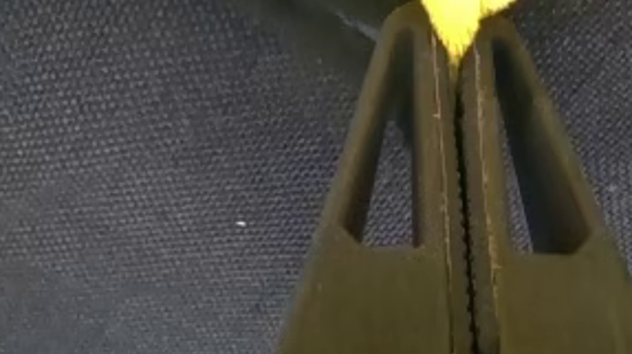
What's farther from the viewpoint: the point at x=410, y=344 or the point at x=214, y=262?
the point at x=214, y=262
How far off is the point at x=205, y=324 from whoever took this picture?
6.9 inches
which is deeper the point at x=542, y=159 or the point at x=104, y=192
the point at x=104, y=192
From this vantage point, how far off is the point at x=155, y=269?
6.6 inches
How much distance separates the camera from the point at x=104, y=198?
6.2 inches
